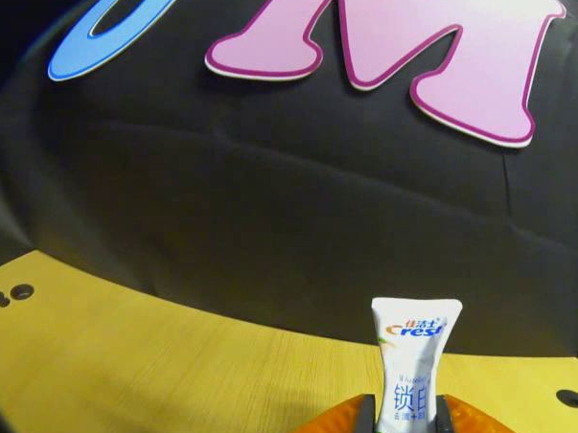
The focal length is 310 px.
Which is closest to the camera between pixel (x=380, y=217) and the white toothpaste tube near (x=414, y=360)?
The white toothpaste tube near (x=414, y=360).
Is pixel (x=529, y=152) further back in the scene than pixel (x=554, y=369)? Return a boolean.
False
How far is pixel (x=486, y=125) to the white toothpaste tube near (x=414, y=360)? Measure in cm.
29.5 cm.
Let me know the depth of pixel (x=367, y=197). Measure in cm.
32.9 cm.
